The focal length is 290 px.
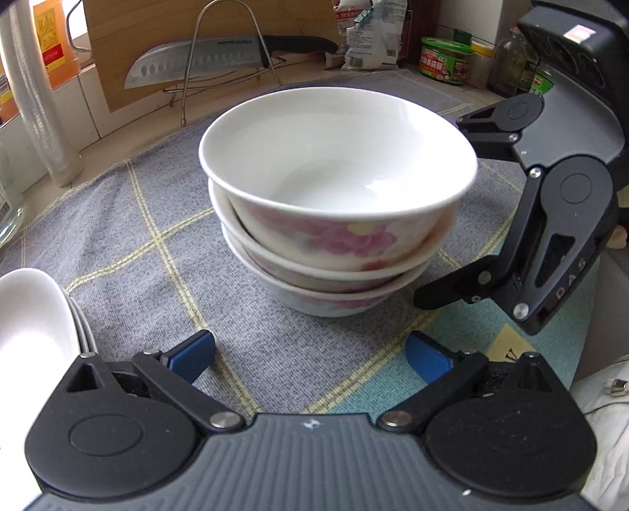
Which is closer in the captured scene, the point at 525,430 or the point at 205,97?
the point at 525,430

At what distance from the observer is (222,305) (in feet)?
0.533

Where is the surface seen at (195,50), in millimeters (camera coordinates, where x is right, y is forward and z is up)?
(-132, 251, 245)

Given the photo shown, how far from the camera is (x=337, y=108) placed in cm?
14.3

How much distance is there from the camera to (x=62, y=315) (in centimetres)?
10.8

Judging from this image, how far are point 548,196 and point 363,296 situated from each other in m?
0.100

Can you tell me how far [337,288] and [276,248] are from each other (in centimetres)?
2.6

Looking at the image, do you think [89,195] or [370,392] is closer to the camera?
[370,392]

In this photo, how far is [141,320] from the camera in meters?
0.153

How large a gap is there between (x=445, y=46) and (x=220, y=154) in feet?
1.649

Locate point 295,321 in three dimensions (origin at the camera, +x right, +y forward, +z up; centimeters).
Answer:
(-0.8, 15.7, -3.1)

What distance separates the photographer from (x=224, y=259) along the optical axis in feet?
0.597

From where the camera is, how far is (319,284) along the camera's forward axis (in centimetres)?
10.2

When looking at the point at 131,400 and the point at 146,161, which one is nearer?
the point at 131,400

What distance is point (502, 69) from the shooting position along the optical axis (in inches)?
15.57

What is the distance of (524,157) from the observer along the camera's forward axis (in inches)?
4.75

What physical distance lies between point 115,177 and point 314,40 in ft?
1.020

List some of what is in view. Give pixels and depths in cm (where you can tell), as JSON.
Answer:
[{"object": "large knife", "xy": [197, 59], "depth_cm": 26.0}, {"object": "grey checked cloth", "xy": [157, 220], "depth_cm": 20.3}, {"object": "green tin", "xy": [444, 59], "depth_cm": 38.5}, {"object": "oil bottle", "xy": [51, 39]}]
